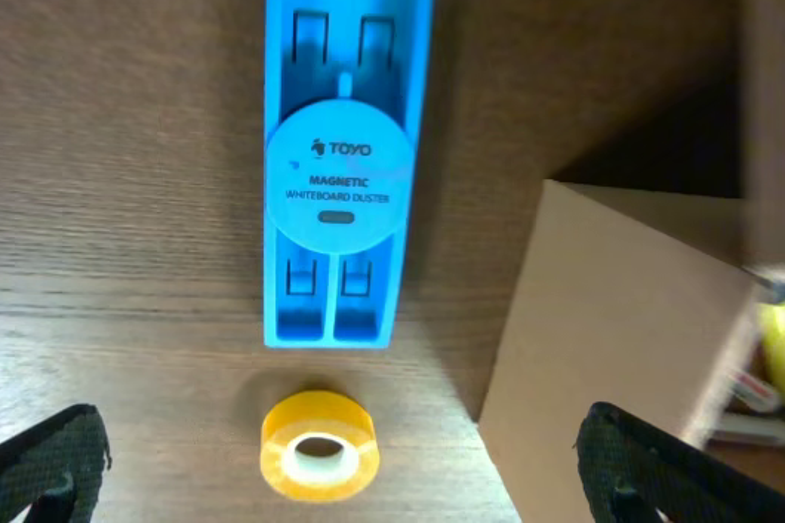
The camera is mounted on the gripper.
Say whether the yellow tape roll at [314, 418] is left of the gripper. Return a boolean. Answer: True
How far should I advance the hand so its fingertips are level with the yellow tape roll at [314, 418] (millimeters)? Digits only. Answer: 93
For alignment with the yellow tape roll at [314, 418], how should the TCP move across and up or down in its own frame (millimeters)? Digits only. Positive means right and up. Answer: (-15, -90)
